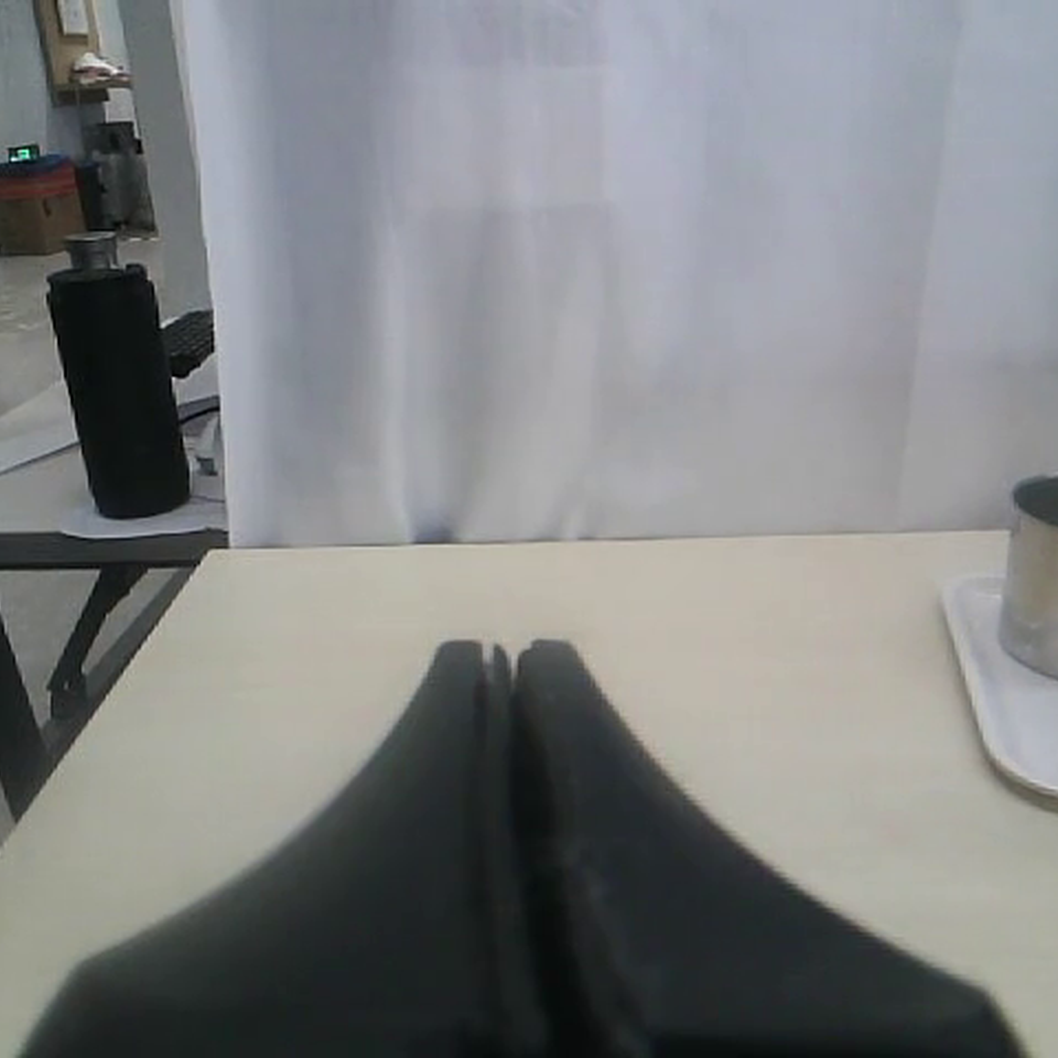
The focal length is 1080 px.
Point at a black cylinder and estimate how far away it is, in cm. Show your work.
Position in the image: (106, 318)
Endpoints: (96, 269), (145, 513)
Apparent size = √((145 − 96)² + (513 − 269)²) = 249 px
Physical size ≈ 17.7 cm
Distance = focal length × physical size ÷ apparent size = 1080 × 17.7 ÷ 249 = 76.8 cm
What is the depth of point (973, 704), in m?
0.508
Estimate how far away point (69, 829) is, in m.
0.464
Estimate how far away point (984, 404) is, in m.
0.669
